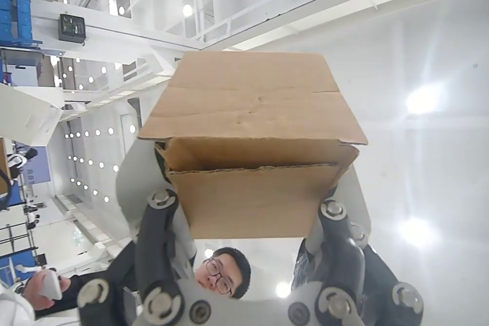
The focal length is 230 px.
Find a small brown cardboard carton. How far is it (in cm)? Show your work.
Position in the image: (254, 135)
Opposite edges: (155, 144), (355, 144)
Size in the image = 355 - 155 = 200 px
Real size: about 7.7 cm
Distance = focal length * real size / size in the image = 230 * 7.7 / 200 = 8.9 cm
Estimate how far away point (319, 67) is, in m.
0.125
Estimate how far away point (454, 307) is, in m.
3.853
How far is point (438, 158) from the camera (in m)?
4.164
